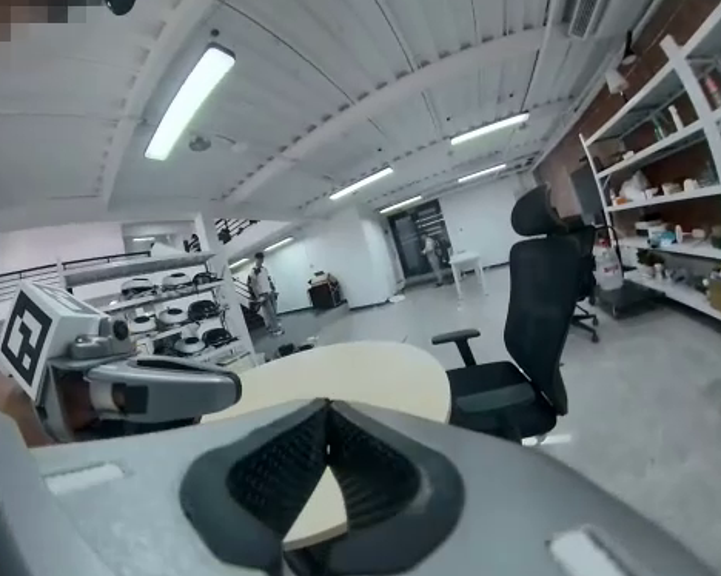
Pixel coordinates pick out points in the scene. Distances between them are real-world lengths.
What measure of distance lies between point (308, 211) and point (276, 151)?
2.40 metres

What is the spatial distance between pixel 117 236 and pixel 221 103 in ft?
24.11

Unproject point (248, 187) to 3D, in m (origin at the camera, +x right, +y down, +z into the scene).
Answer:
(-1.635, -1.521, 3.046)

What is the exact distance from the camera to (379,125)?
2.74 meters

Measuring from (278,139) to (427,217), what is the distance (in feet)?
13.75

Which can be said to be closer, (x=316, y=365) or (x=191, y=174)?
(x=316, y=365)

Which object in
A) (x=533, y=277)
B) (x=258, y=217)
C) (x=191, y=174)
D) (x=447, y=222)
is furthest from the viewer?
(x=447, y=222)

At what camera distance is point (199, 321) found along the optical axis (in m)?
2.27

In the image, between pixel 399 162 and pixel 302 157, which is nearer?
pixel 302 157

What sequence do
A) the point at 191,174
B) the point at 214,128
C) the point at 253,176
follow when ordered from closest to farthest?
the point at 214,128 < the point at 191,174 < the point at 253,176

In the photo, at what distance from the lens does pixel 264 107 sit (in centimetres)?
177.1

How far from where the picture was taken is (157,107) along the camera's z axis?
3.808 ft

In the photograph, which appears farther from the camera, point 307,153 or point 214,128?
point 307,153

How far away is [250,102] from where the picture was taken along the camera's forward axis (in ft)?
5.38

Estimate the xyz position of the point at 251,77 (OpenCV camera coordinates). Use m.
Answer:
(-0.831, -1.734, 1.375)

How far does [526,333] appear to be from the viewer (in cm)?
83.2

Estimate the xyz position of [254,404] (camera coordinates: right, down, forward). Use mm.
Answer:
(-352, 403, 694)

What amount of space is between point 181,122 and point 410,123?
2.85 meters

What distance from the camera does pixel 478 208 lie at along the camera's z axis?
17.716ft

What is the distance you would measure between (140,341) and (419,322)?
145.03 inches

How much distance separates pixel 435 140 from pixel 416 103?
1309 mm

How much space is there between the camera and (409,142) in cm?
343.9

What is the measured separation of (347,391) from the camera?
66.8 cm
